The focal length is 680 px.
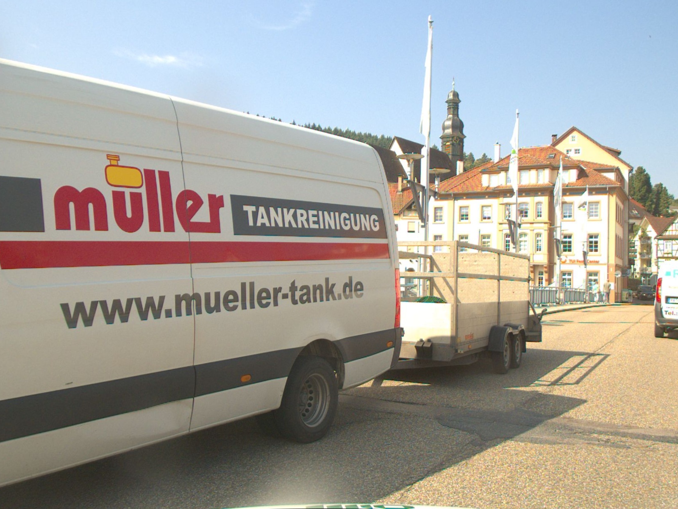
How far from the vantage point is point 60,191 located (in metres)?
3.82

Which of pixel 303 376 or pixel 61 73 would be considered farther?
pixel 303 376

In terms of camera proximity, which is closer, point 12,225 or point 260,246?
point 12,225

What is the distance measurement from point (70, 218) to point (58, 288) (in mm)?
395

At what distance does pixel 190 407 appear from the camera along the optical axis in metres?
4.61

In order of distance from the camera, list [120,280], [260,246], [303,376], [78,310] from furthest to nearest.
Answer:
[303,376]
[260,246]
[120,280]
[78,310]

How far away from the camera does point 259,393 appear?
5136mm

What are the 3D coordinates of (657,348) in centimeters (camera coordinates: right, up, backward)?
(644, -180, -1401)

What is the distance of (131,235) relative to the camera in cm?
425

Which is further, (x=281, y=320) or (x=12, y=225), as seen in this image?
(x=281, y=320)

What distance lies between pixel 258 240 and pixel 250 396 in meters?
1.11

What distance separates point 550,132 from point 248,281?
7716cm

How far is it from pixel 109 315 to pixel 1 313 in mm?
660

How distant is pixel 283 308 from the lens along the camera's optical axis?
5.37 metres

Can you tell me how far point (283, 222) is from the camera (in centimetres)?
541

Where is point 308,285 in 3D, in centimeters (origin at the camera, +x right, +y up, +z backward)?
(-25, -25, -563)

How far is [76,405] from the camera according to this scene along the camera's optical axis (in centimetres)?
383

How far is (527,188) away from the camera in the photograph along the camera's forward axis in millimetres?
68447

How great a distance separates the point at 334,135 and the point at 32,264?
335 cm

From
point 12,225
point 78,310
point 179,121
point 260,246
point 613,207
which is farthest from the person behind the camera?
point 613,207

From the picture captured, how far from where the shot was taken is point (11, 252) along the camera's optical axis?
3571 mm

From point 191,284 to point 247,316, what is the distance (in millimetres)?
591

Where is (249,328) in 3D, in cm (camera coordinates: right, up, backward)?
(-66, -52, -504)
